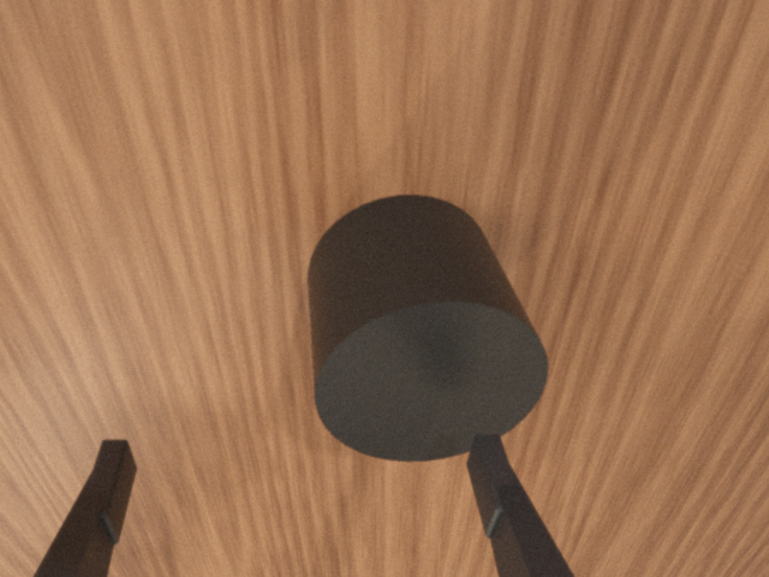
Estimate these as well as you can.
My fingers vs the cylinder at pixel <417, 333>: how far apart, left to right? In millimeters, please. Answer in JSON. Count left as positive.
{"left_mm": -25}
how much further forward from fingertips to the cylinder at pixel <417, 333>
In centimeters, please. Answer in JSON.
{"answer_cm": 1.3}
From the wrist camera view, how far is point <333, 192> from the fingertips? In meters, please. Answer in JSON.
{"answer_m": 0.067}
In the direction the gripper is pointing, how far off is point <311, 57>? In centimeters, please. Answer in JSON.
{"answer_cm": 5.9}
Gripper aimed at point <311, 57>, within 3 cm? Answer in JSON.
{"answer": false}
